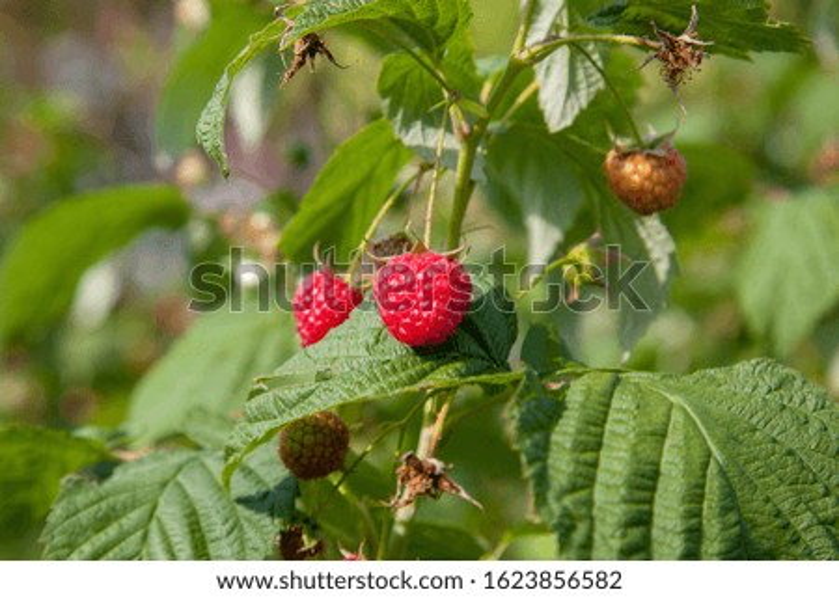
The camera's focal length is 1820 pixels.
From the viewpoint of this photo, the unripe green raspberry at [314, 446] is 0.373 metres away.
From where the picture was taken, the ripe red raspberry at [422, 297] is about 0.350 metres away.
The large green leaf at [375, 369] lies at roughly 0.352 metres from the camera.
The distance between the lens and the orange unripe raspberry at [647, 177] is 0.386 metres.
The point at [783, 490] lies at a distance from the point at [722, 379] of about 0.031 metres.
Seen from the camera, the point at [783, 490] lies at a depth of 0.329 metres.
The depth of the point at [722, 379] is 0.352 metres.
In camera coordinates, the point at [580, 444] has a depth of 0.332 metres.
